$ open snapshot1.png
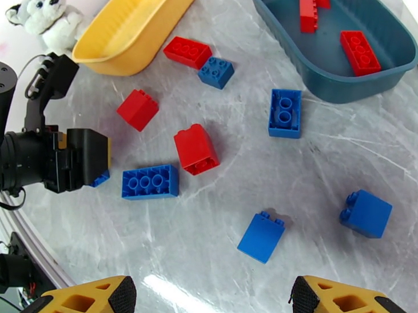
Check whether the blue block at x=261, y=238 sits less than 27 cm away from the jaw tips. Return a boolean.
True

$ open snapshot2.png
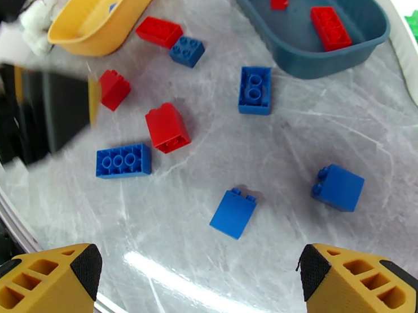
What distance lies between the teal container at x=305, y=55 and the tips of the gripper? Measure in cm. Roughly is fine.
Approximately 18 cm.

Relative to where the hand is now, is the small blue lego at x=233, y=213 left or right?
Right, I think.

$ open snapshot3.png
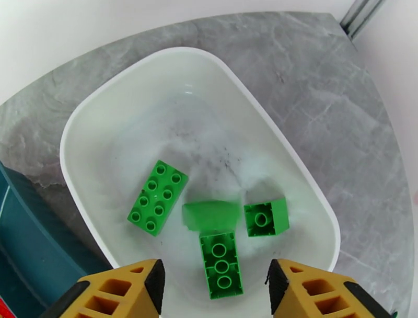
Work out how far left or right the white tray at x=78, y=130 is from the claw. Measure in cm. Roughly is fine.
Roughly 12 cm left for the white tray at x=78, y=130.

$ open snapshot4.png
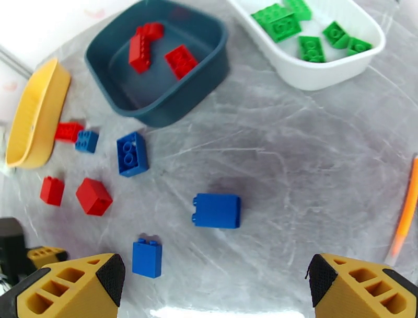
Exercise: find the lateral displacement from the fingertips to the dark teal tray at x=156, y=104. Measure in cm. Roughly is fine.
Around 6 cm left.

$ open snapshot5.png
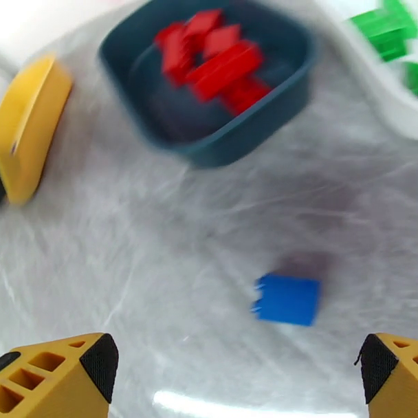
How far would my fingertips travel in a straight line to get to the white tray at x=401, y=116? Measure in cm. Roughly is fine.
roughly 20 cm

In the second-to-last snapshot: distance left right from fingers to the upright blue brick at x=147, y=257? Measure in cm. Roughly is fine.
8 cm left or so.

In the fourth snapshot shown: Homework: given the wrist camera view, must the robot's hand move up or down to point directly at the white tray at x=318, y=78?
That's a move up.

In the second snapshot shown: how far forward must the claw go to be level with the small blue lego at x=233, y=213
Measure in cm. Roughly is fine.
Close to 10 cm.

